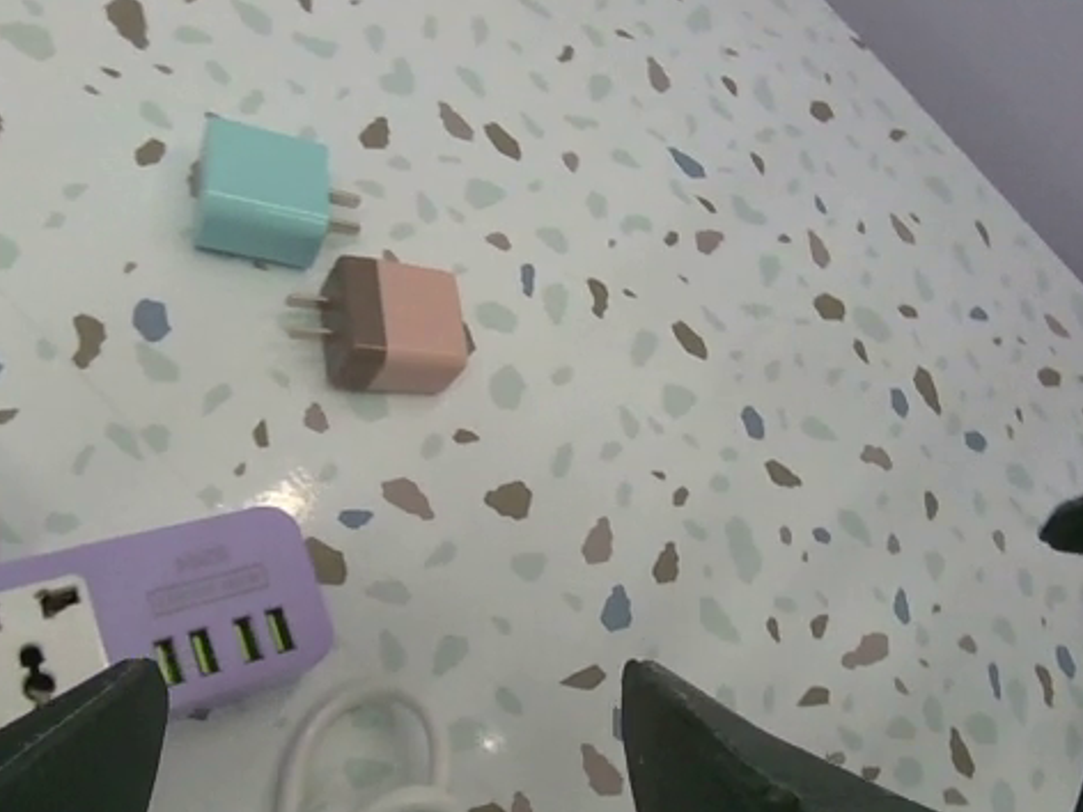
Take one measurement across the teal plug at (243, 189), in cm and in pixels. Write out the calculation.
True span ~ 4.4 cm
Edge pixels: (197, 180), (330, 207)
Span in the image = sqrt((330 - 197)**2 + (207 - 180)**2) = 136 px
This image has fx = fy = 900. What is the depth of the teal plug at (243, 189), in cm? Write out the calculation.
Depth = focal length * true span / span in the image = 900 * 4.4 / 136 = 29.1 cm
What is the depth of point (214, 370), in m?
0.299
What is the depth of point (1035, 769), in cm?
39.0
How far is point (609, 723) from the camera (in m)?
0.314
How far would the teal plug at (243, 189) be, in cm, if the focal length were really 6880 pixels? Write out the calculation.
Depth = focal length * true span / span in the image = 6880 * 4.4 / 136 = 222.6 cm
